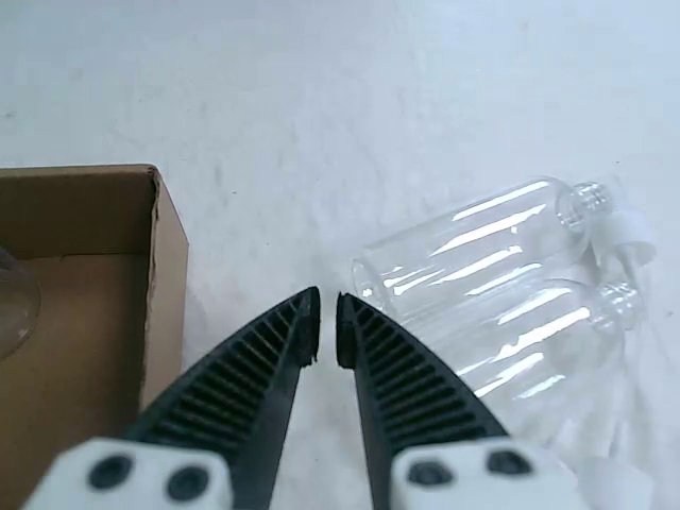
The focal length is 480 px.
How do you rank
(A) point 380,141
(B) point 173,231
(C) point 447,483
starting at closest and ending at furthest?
(C) point 447,483 < (B) point 173,231 < (A) point 380,141

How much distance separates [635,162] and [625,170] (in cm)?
1.0

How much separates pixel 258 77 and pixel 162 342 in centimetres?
17.9

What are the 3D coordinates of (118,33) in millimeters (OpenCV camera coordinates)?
(-140, -135, 293)

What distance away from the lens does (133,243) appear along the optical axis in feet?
0.665

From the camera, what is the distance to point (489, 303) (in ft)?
0.689

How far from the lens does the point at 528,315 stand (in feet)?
0.683

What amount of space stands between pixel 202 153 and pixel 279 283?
8.7 centimetres

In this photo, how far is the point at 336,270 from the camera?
216mm

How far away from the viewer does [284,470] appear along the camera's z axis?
6.87 inches

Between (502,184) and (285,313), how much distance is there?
160mm

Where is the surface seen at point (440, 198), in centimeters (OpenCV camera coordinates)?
(4.6, -2.9, 23.9)

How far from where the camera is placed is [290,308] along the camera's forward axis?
13.1 cm

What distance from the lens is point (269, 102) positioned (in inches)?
10.57

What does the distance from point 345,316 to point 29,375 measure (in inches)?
5.41

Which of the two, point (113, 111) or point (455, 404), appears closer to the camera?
point (455, 404)

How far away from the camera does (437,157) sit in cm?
25.3

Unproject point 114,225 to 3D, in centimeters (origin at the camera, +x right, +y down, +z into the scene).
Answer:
(-9.2, -1.2, 18.9)

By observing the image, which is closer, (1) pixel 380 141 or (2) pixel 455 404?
(2) pixel 455 404

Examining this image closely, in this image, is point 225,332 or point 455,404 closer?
point 455,404

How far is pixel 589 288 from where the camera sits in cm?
21.6

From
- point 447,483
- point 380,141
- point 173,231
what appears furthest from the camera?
point 380,141

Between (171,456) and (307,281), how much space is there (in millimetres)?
140
